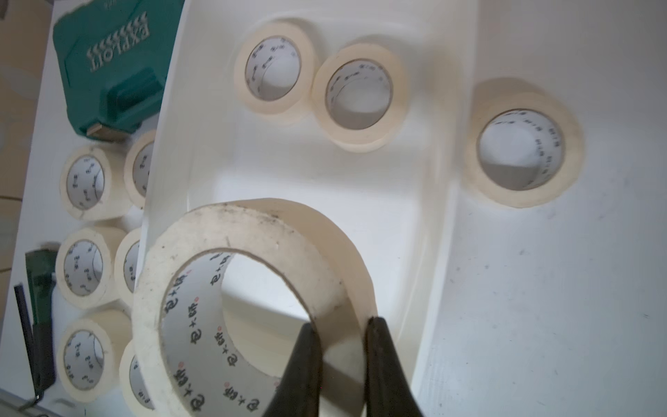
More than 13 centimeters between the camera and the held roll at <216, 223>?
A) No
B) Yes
A) No
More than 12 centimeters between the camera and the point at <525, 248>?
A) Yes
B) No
A) Yes
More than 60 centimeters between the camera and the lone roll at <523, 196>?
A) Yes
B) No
B) No
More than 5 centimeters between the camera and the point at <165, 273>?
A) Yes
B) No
A) Yes
